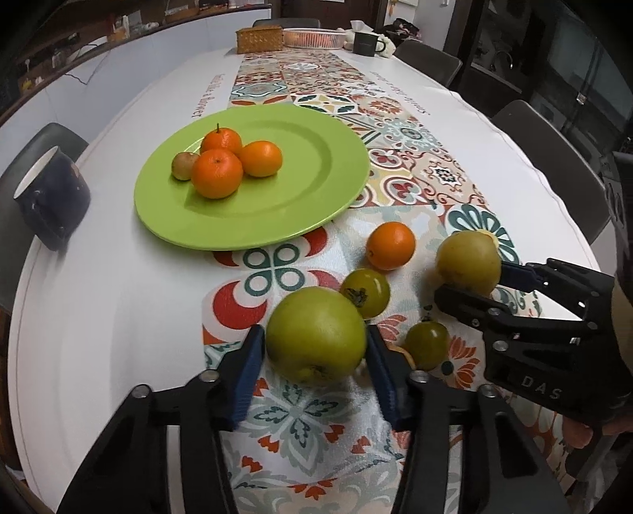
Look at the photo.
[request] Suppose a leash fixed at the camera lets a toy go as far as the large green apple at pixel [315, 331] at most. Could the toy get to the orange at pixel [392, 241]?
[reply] no
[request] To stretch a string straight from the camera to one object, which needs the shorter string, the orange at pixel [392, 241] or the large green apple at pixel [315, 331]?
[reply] the large green apple
